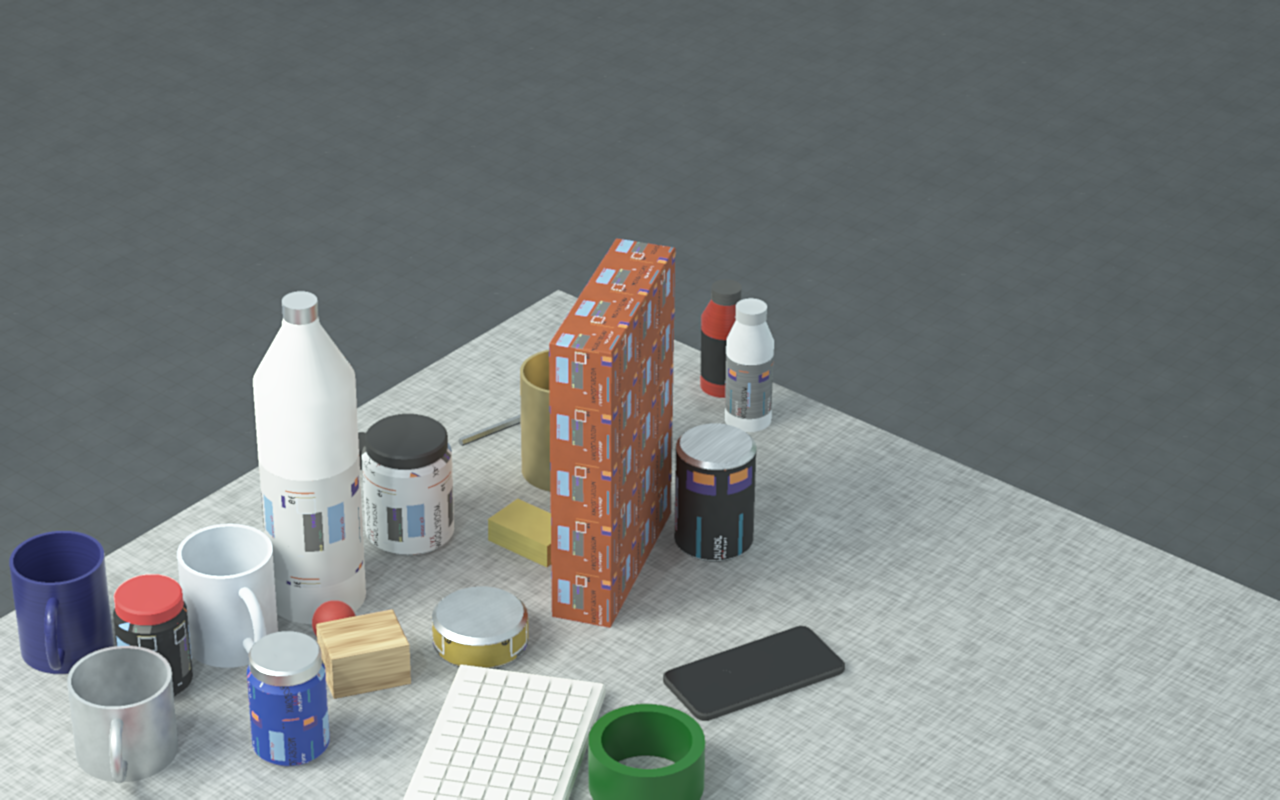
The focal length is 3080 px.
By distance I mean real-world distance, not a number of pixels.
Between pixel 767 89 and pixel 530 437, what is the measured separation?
257.4 cm

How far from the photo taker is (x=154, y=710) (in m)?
2.550

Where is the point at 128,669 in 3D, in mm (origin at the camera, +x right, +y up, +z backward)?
(-434, -229, -2613)

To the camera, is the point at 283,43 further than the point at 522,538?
Yes

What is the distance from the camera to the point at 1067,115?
17.499 feet

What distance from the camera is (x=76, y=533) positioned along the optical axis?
2.710 metres

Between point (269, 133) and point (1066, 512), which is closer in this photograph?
point (1066, 512)

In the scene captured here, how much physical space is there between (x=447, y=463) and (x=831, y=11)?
3.011 metres

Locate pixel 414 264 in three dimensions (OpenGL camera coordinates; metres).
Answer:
(-0.357, 0.215, -4.881)

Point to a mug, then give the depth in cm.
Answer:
(60,600), 265.4 cm

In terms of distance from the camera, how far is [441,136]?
525.1 cm

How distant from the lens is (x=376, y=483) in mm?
2813

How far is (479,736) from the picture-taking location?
2.601 metres

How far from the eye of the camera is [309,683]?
2553 mm

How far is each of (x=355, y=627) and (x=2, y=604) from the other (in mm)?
1548

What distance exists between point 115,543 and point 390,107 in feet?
4.426

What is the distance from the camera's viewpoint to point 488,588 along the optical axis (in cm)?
275.0

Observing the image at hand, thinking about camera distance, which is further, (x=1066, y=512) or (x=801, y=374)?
(x=801, y=374)
